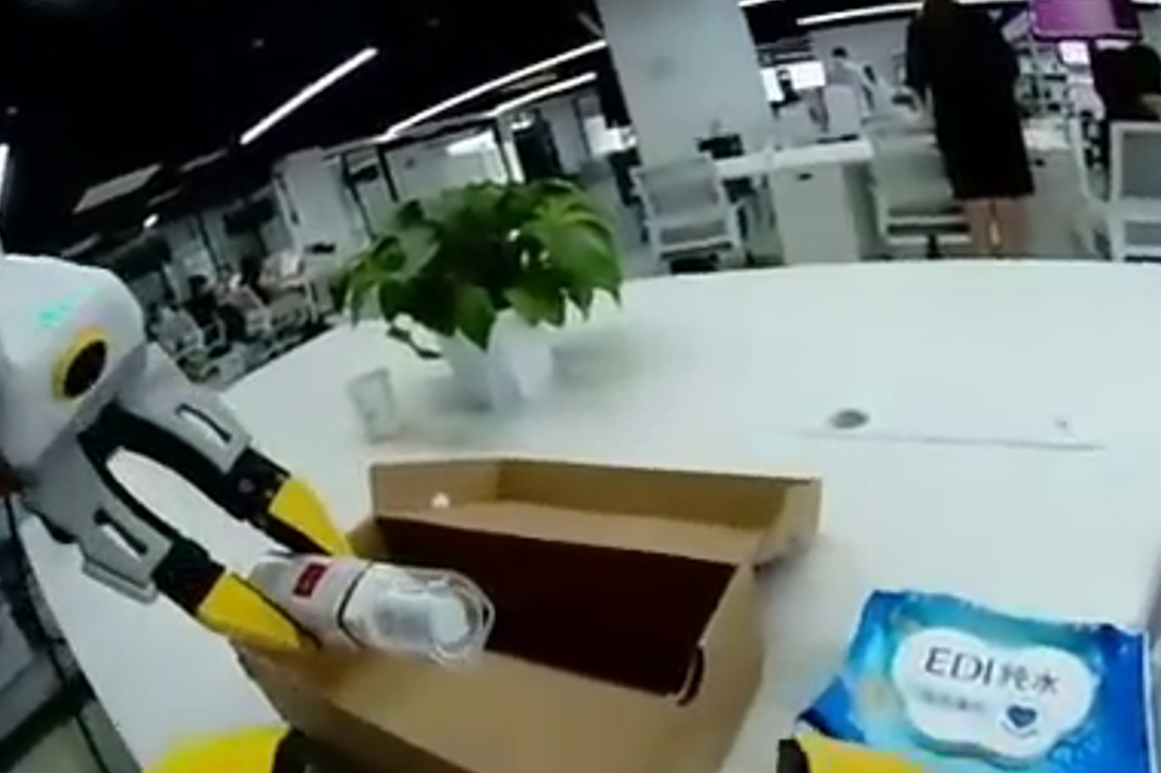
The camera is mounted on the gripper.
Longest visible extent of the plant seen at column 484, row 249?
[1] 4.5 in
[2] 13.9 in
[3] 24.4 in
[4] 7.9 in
[2]
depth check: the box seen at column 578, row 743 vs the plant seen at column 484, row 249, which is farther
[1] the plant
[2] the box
[1]
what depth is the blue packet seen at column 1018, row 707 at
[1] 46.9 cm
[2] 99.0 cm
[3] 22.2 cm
[3]
